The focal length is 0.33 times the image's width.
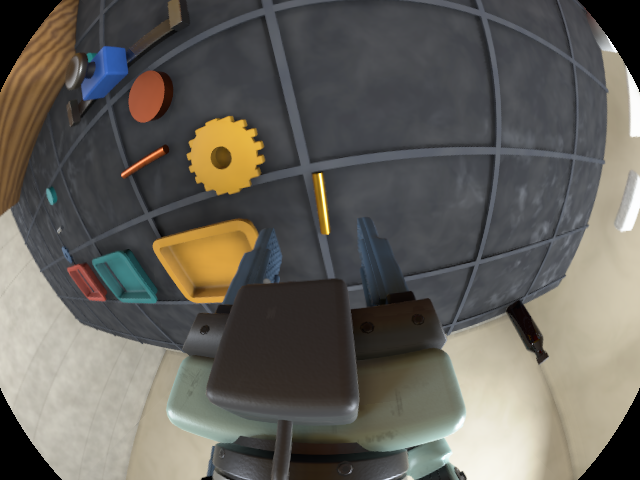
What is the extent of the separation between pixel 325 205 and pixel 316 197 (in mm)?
11

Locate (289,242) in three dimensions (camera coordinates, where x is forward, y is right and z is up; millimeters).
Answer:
(222, -32, -3)

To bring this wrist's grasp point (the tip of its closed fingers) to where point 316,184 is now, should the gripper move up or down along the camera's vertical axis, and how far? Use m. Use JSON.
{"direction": "up", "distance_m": 0.046}

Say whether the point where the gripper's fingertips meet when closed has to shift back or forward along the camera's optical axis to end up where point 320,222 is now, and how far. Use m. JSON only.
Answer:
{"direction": "forward", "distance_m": 0.040}

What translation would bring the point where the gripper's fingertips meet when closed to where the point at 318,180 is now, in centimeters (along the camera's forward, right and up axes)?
(1.6, 0.1, 4.9)

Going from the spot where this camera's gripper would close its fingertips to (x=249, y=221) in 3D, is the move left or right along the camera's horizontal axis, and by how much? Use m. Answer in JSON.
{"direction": "left", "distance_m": 0.068}

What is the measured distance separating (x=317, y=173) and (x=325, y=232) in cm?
5.8

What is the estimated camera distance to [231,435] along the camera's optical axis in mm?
37

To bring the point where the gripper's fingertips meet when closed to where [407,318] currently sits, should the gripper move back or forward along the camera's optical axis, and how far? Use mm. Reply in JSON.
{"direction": "back", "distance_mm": 94}

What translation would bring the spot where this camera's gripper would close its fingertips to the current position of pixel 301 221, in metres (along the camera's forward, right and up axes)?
(0.050, -0.016, 0.017)

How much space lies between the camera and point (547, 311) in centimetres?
103.2

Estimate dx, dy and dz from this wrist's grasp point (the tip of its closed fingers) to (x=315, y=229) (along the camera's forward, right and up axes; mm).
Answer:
(54, -3, 9)

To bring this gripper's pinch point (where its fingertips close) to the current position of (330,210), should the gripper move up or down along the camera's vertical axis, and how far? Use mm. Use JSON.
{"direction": "up", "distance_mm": 27}

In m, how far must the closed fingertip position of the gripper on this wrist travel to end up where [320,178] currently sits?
0.053

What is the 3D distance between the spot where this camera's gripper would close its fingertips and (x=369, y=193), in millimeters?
71

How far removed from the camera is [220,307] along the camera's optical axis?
0.090m

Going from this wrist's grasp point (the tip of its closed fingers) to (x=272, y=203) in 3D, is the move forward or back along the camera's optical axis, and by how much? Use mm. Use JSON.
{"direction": "forward", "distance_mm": 39}

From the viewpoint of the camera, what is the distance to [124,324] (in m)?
0.380

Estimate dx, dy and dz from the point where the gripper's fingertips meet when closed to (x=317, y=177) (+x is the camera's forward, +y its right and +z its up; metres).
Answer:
(0.015, 0.000, 0.051)
